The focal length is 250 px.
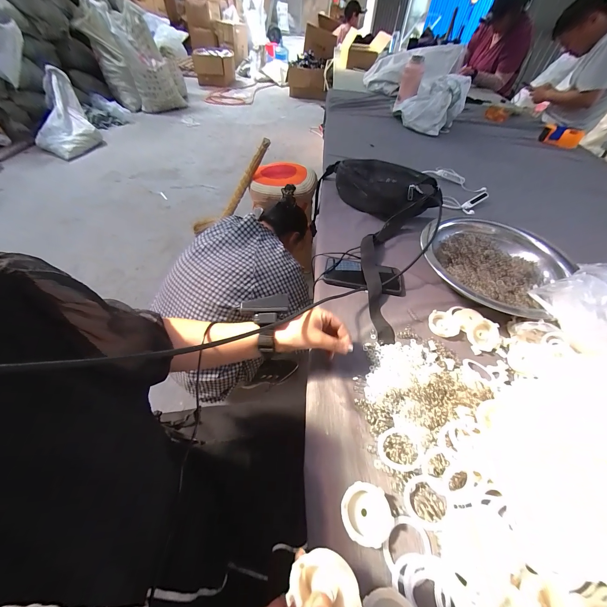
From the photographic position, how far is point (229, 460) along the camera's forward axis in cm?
42.5

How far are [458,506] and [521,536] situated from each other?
2.81 inches

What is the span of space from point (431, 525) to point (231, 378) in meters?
0.620

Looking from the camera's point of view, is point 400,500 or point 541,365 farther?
point 541,365

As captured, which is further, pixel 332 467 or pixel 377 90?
pixel 377 90

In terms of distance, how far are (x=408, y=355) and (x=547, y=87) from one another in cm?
243.8

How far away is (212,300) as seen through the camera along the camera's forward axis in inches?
26.91

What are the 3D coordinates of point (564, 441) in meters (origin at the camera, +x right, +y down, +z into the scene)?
(0.344, 0.182, 0.336)

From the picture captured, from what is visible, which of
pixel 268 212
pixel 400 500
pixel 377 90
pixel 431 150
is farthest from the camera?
pixel 377 90

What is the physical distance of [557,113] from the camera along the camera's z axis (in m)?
1.626

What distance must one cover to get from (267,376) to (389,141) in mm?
1282

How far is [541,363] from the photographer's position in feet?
1.325

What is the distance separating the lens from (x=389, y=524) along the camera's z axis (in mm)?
278

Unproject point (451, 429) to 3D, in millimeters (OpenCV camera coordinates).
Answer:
(195, 166, 335)

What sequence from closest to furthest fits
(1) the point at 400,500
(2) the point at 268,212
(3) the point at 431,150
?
(1) the point at 400,500 < (2) the point at 268,212 < (3) the point at 431,150

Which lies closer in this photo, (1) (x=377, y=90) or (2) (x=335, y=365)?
(2) (x=335, y=365)

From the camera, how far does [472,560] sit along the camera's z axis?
0.263m

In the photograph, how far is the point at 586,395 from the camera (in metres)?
0.353

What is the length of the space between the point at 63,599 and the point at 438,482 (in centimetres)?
35.3

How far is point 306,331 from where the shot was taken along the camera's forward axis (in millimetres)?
363

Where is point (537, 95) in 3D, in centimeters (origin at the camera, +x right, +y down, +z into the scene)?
(162.0, -143.7, 176.4)

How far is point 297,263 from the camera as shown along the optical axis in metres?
0.787

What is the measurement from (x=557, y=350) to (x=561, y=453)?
0.151m
